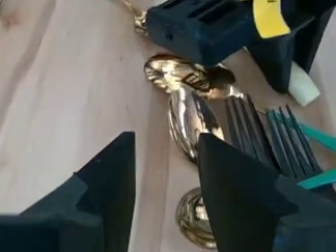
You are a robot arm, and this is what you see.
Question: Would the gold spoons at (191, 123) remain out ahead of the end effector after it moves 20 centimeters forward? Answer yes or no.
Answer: No

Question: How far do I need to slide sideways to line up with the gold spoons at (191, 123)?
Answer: 22 millimeters right

